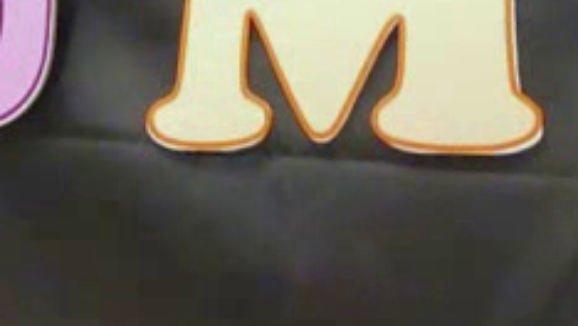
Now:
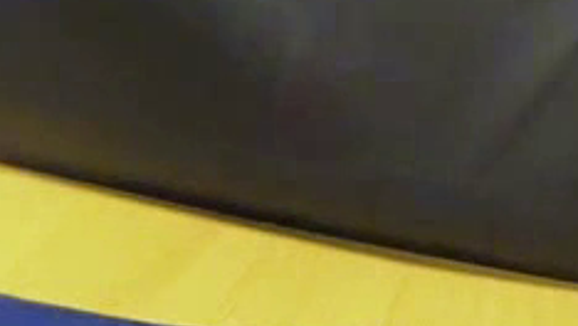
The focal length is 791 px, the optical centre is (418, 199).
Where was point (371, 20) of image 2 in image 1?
[375, 243]
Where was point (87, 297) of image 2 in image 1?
out of view
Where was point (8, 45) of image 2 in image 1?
[18, 276]
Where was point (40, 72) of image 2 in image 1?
[53, 303]
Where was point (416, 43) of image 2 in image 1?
[421, 256]
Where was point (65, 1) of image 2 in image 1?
[69, 232]
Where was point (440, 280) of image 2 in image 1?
out of view
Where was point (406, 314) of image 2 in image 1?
out of view
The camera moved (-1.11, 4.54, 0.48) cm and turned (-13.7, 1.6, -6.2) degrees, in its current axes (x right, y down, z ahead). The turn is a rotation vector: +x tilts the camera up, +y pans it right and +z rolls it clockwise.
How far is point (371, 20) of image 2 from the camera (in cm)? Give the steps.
Same point in image 1: (375, 243)
Lens distortion: too large to triangulate
Depth ~ 67.6 cm
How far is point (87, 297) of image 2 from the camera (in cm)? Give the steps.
Same point in image 1: out of view, so can't triangulate
Depth ~ 55.9 cm
